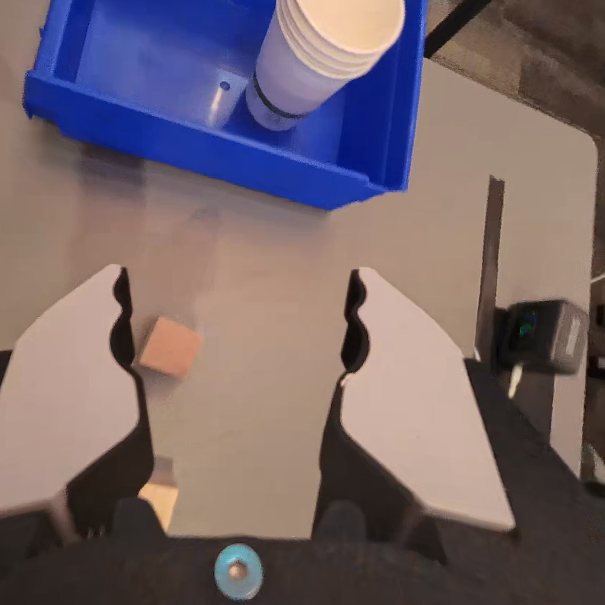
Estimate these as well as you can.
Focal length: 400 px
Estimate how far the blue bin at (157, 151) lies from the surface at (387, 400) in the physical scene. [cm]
31.0 centimeters

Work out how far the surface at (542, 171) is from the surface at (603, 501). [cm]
98.2 centimeters

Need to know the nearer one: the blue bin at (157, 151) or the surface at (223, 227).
The blue bin at (157, 151)

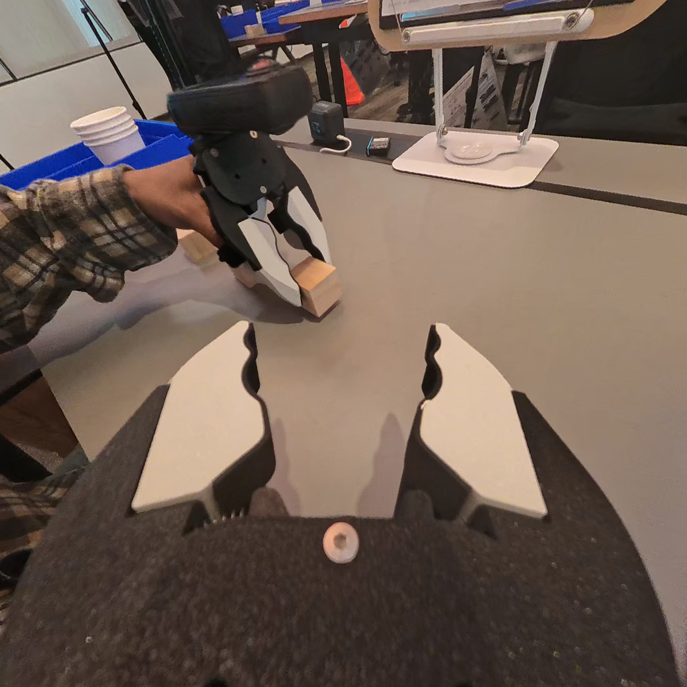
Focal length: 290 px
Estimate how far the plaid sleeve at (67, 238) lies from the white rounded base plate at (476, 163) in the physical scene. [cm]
53.8 centimeters

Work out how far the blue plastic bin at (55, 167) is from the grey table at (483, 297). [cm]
75.5 centimeters

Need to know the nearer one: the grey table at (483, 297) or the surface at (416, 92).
The grey table at (483, 297)

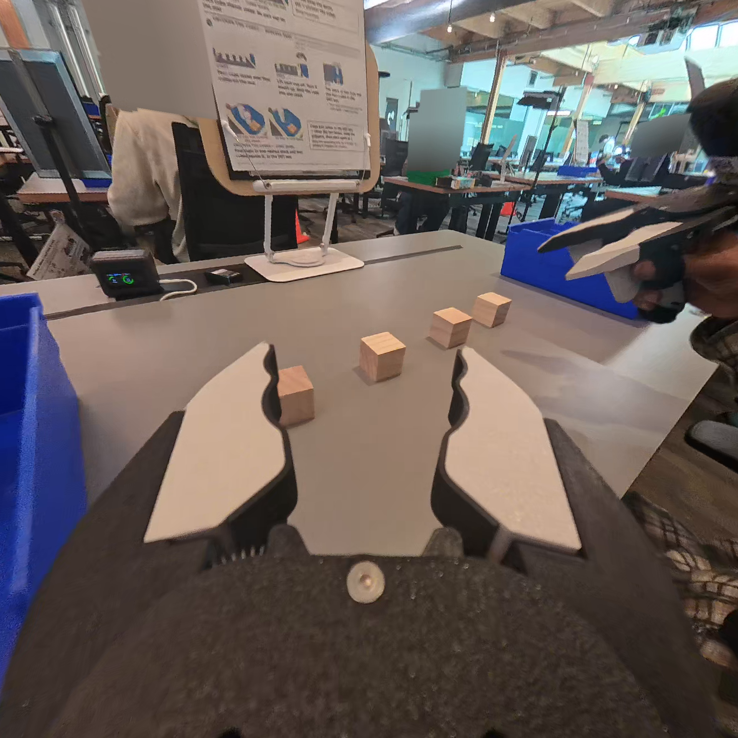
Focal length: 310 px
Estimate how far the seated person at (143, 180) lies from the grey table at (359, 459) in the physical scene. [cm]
128.3 centimeters

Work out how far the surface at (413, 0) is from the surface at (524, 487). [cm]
724.2 centimeters

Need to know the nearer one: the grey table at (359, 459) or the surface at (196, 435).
The surface at (196, 435)

